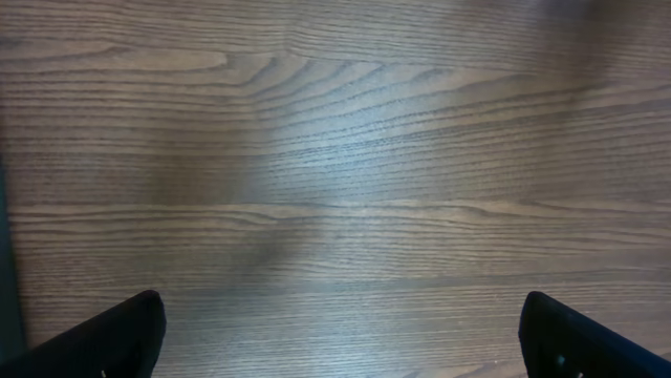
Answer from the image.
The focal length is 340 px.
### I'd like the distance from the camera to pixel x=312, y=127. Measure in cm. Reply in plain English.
Roughly 28.6 centimetres from the viewpoint.

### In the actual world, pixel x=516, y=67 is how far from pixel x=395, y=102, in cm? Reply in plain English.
Just about 12.1 centimetres.

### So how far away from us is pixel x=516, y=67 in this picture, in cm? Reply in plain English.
Roughly 31.2 centimetres.

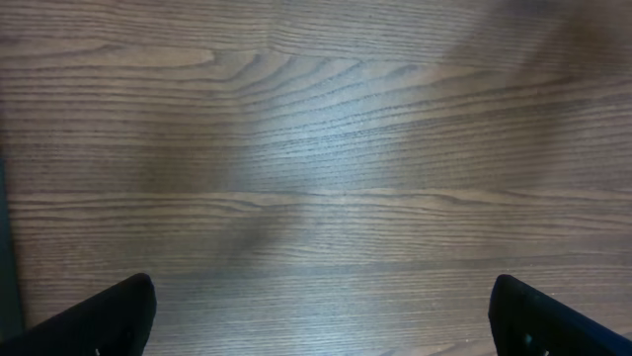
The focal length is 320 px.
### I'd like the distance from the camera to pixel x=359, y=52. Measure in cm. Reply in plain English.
Roughly 29.1 centimetres from the viewpoint.

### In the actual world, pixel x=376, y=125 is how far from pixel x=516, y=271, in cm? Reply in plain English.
Just about 21.9 centimetres.

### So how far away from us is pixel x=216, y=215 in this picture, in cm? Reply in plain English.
Roughly 28.2 centimetres.

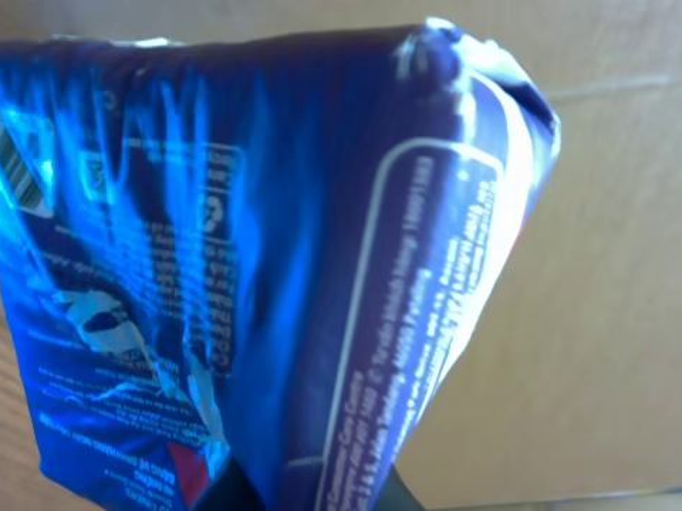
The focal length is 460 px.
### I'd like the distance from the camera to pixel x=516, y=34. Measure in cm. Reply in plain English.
Roughly 19.9 centimetres from the viewpoint.

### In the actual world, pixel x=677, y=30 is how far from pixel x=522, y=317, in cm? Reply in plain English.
Just about 19.5 centimetres.

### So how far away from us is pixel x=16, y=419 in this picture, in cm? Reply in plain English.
Roughly 26.3 centimetres.

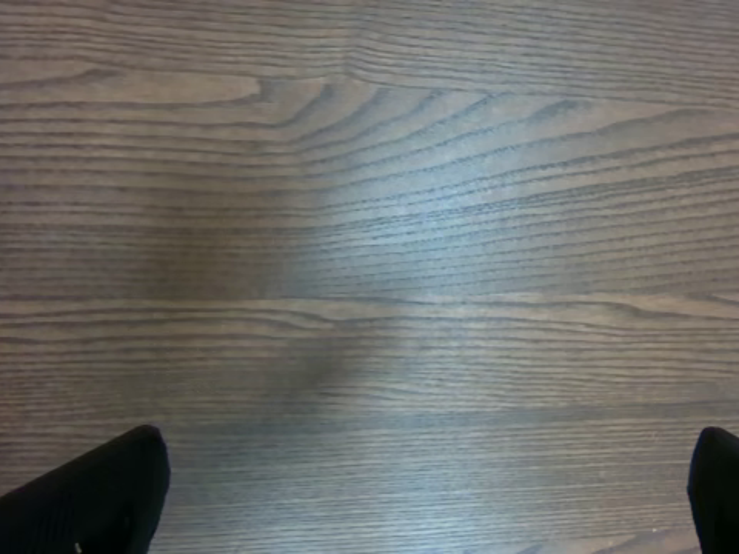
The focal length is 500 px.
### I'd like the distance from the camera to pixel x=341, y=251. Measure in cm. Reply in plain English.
Roughly 28.8 centimetres from the viewpoint.

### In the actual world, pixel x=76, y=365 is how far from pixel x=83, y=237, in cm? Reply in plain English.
Just about 6.9 centimetres.

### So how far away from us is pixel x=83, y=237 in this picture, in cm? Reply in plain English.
Roughly 28.1 centimetres.

